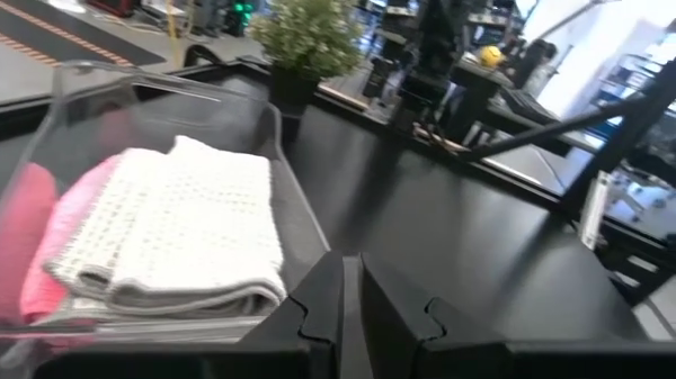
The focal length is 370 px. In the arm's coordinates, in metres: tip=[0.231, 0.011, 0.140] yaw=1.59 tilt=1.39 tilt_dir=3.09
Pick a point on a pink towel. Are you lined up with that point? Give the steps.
Pink towel: pixel (50, 279)
Where the gripper would land, going straight down: below the image
Offset right in the image ≈ -0.120 m
Offset up in the image ≈ 0.055 m
Image right, in the arm's axes = (cos(yaw), sin(yaw)) = (cos(1.59), sin(1.59)) = (-0.019, 1.000)
Image up, in the arm's axes = (-sin(yaw), cos(yaw)) = (-1.000, -0.019)
Move = offset right · image right + offset up · image up = -0.120 · (-0.019, 1.000) + 0.055 · (-1.000, -0.019) = (-0.053, -0.121) m
Target = tip + move = (0.231, 0.011) + (-0.053, -0.121) = (0.178, -0.110) m
Distance to move = √((-0.053)² + (-0.121)²) = 0.132 m
Lined up (within 0.02 m)? 0.132 ≥ 0.02, so no
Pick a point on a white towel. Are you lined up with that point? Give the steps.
White towel: pixel (180, 225)
Where the gripper would land, going straight down: below the image
Offset right in the image ≈ -0.071 m
Offset up in the image ≈ 0.104 m
Image right, in the arm's axes = (cos(yaw), sin(yaw)) = (cos(1.59), sin(1.59)) = (-0.019, 1.000)
Image up, in the arm's axes = (-sin(yaw), cos(yaw)) = (-1.000, -0.019)
Move = offset right · image right + offset up · image up = -0.071 · (-0.019, 1.000) + 0.104 · (-1.000, -0.019) = (-0.103, -0.073) m
Target = tip + move = (0.231, 0.011) + (-0.103, -0.073) = (0.128, -0.062) m
Distance to move = √((-0.103)² + (-0.073)²) = 0.126 m
Lined up (within 0.02 m)? 0.126 ≥ 0.02, so no
